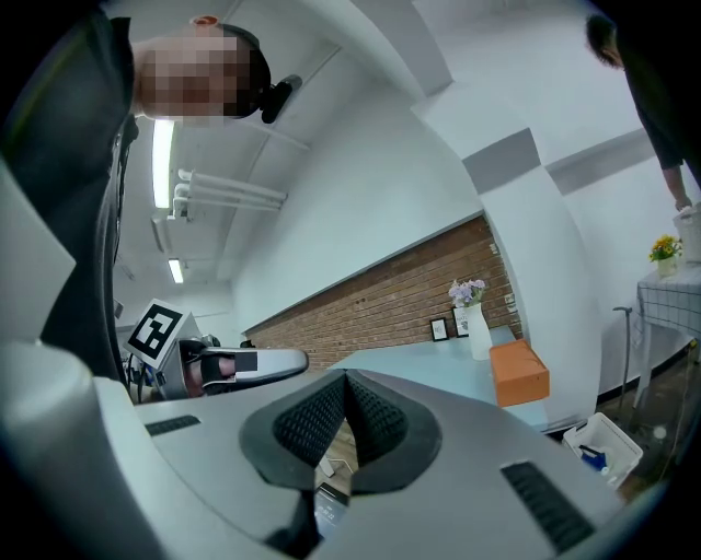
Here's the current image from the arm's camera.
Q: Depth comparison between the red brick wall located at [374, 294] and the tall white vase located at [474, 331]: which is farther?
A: the red brick wall
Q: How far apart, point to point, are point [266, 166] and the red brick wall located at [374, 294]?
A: 7 ft
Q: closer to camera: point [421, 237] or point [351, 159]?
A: point [421, 237]
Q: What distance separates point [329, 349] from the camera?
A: 6 ft
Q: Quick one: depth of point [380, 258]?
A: 4 ft
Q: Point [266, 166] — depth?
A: 6 ft
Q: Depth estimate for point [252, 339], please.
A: 13 ft
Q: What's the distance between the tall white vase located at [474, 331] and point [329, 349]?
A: 5 ft
